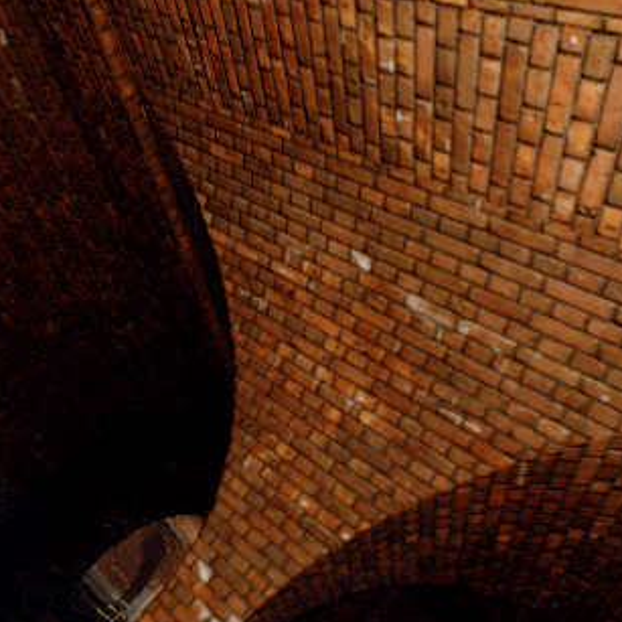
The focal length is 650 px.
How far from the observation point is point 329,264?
3870 mm

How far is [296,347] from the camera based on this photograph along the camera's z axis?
410cm

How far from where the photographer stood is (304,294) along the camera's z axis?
403 cm

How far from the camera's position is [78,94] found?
479 centimetres

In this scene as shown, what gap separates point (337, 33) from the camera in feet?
9.91

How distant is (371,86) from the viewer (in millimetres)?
3092

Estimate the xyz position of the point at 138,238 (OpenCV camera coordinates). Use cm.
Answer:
(-161, -66, 590)

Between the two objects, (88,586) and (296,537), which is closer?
(296,537)

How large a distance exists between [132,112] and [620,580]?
441cm

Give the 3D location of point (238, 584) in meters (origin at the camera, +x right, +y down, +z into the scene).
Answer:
(-0.45, 1.69, 3.82)

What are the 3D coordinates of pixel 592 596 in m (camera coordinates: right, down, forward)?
(1.89, 1.98, 4.62)

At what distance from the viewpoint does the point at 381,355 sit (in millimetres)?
3765

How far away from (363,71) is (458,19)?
544 millimetres

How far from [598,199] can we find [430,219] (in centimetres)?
80

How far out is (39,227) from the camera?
6.39 metres

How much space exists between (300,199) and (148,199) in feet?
6.03

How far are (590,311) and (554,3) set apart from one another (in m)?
1.27

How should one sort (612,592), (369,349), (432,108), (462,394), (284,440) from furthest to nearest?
1. (612,592)
2. (284,440)
3. (369,349)
4. (462,394)
5. (432,108)

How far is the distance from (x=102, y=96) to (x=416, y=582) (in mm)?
4119

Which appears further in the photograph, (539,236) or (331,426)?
(331,426)

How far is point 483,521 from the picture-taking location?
3947 millimetres

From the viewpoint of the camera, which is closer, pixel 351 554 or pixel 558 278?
pixel 558 278

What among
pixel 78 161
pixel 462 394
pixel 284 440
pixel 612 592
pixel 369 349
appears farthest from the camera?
pixel 78 161
